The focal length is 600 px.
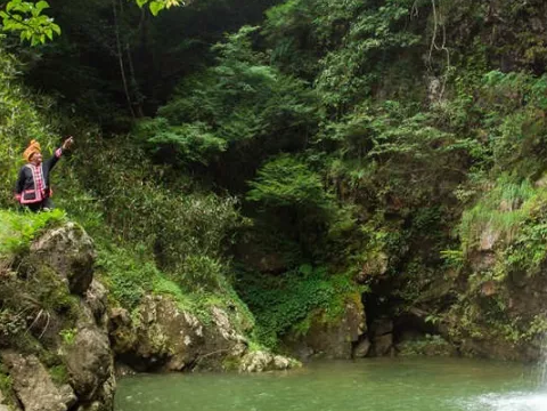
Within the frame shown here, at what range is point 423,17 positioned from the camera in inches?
660

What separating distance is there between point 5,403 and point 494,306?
32.8 feet

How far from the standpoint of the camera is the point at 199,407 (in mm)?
8288

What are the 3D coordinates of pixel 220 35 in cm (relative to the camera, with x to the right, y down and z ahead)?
(-170, -580, 2075)

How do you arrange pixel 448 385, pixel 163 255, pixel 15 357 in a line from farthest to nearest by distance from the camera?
pixel 163 255, pixel 448 385, pixel 15 357

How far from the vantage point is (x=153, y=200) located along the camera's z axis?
15057mm

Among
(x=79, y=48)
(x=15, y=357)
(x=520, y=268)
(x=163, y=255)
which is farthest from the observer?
(x=79, y=48)

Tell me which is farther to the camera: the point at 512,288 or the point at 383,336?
the point at 383,336

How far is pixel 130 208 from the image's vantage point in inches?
583

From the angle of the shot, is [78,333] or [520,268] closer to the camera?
[78,333]

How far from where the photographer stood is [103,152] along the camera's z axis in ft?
53.3

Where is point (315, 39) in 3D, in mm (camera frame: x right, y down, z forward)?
(1420, -5383, 19248)

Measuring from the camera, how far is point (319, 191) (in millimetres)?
16474

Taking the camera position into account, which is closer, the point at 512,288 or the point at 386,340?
the point at 512,288

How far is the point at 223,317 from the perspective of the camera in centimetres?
1303

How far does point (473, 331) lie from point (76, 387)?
9376 millimetres

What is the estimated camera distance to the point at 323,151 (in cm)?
1764

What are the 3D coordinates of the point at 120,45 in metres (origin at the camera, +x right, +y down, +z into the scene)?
(-4.38, -4.73, 18.31)

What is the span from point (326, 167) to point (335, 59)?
3384 mm

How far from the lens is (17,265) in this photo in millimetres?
7195

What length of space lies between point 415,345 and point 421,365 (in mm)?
2392

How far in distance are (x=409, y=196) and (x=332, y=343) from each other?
4.25 meters

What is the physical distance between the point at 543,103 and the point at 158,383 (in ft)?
31.5
